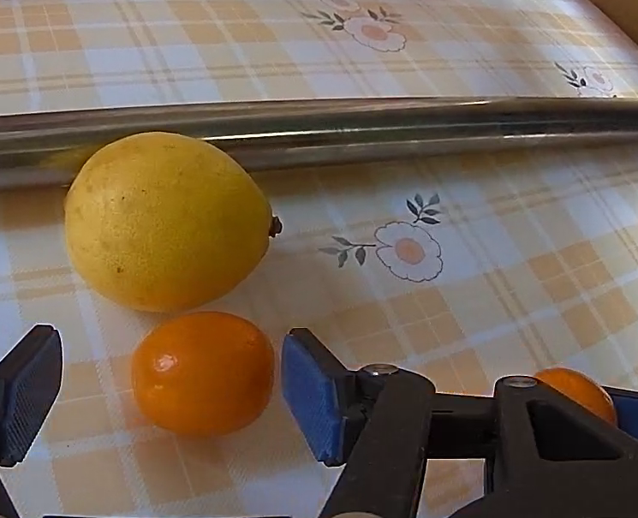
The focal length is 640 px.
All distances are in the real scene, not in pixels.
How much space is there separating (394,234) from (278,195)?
0.165 feet

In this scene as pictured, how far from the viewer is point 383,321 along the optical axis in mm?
233

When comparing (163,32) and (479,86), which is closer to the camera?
(163,32)

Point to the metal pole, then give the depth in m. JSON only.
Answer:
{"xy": [436, 132], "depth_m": 0.281}

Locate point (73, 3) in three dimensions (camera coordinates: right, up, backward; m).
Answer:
(-0.125, 0.134, -0.299)

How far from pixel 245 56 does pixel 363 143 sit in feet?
0.290

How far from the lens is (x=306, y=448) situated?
7.60 inches

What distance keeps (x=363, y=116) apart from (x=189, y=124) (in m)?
0.076

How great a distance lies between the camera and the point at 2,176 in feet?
0.636

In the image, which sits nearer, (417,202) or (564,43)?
(417,202)

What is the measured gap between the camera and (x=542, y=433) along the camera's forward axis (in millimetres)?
93

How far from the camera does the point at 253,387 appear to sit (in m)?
0.174

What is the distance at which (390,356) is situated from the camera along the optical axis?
0.225m

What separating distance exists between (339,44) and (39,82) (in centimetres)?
16.9

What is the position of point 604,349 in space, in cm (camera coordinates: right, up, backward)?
(12.8, -4.2, -26.4)

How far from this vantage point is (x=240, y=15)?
0.335 meters

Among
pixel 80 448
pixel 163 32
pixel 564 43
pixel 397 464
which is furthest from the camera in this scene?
pixel 564 43

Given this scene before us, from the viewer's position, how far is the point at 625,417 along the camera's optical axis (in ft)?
0.606
